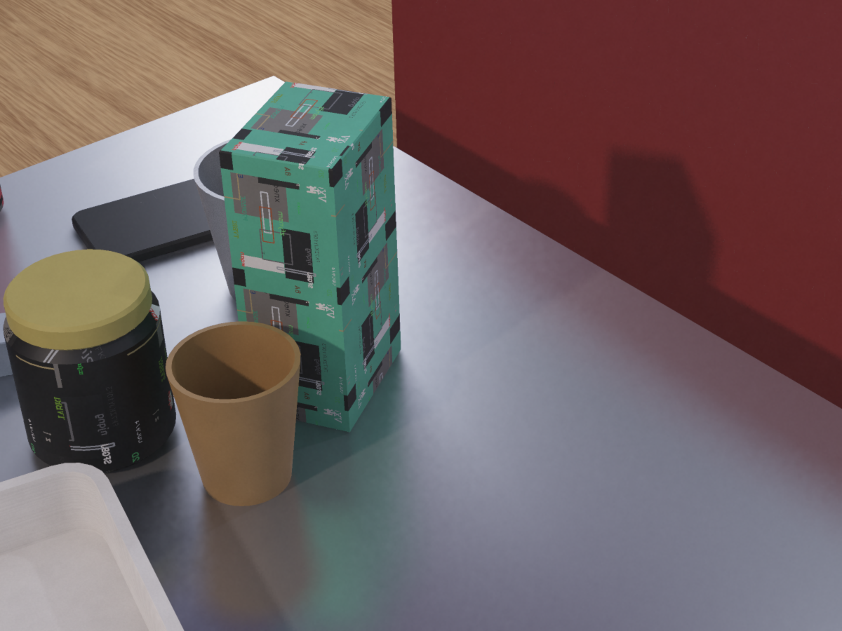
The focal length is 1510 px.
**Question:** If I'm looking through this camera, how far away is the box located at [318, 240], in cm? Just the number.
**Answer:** 78.5

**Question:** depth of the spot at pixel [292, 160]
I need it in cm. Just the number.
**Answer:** 76.4

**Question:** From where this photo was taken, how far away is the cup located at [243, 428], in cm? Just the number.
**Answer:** 76.8

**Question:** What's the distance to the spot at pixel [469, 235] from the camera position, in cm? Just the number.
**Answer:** 102.3

